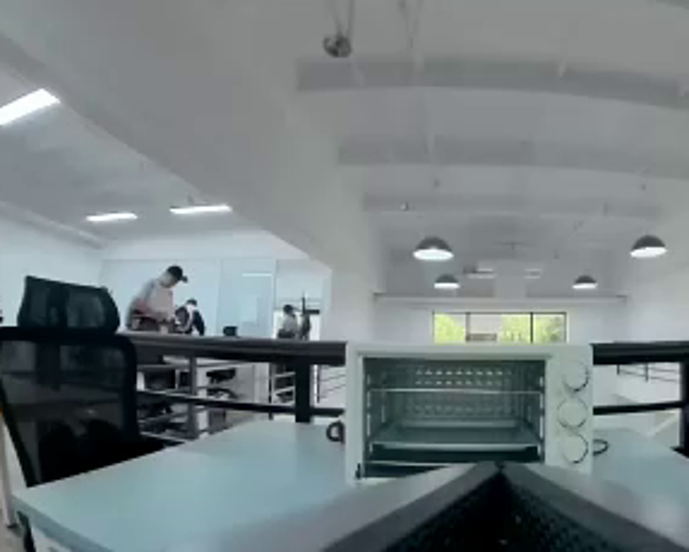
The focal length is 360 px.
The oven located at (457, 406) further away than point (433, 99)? Nope
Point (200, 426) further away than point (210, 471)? Yep
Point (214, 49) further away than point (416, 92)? Nope
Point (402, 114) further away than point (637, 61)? Yep
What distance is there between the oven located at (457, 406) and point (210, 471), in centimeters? 55
